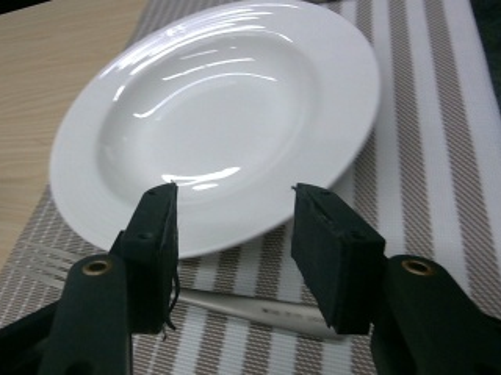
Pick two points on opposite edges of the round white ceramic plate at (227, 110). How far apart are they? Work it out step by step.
Physical size ≈ 20.4 cm
Opposite edges: (58, 207), (371, 51)
Size in the image = √((371 − 58)² + (207 − 51)²) = 350 px
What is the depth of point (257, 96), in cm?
24.2
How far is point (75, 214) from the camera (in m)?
0.198
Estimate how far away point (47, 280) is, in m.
0.223
